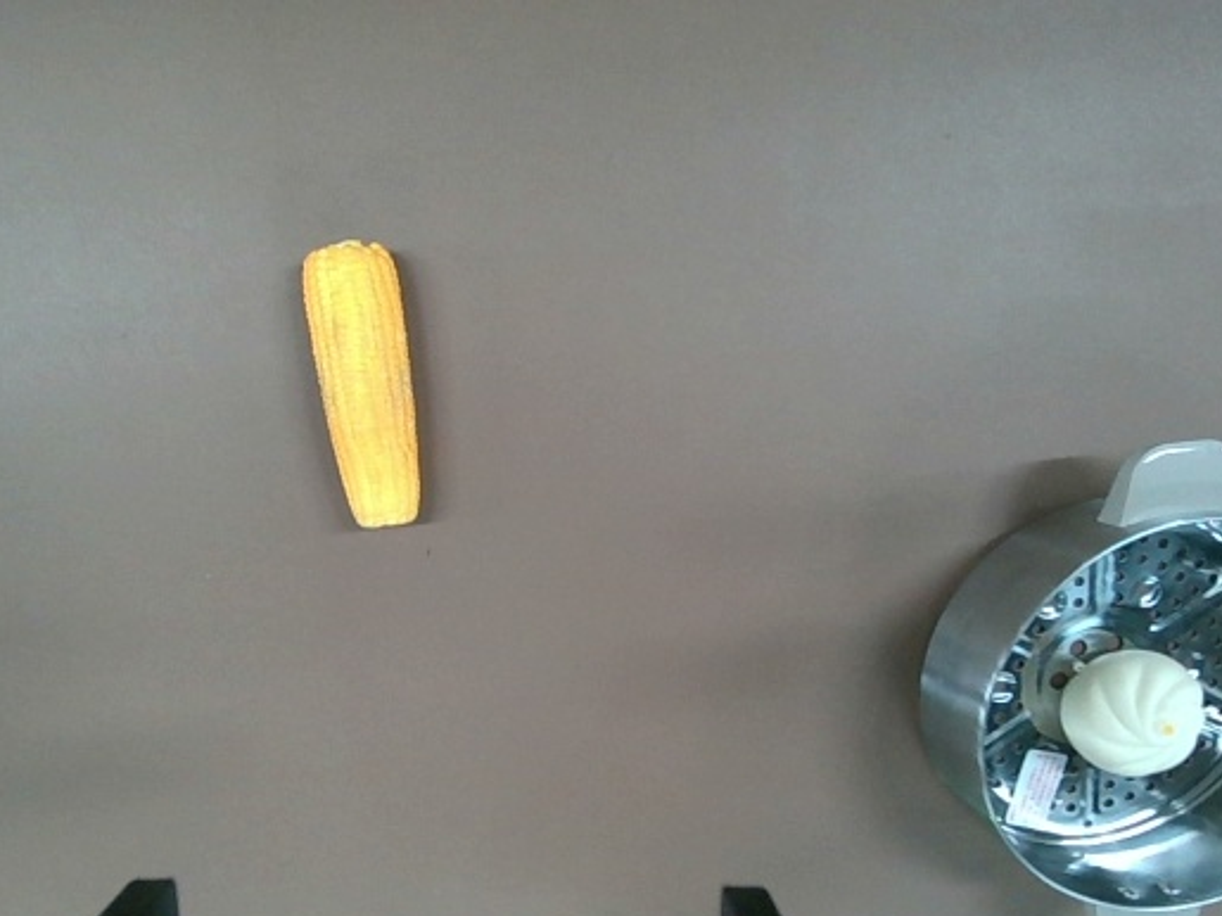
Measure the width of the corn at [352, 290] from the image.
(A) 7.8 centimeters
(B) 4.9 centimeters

B

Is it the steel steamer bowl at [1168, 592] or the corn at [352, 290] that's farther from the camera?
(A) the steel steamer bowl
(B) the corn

A

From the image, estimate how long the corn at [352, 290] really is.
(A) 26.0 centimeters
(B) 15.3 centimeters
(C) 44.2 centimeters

B

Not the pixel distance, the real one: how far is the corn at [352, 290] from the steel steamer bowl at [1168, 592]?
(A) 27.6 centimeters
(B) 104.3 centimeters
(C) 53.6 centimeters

C

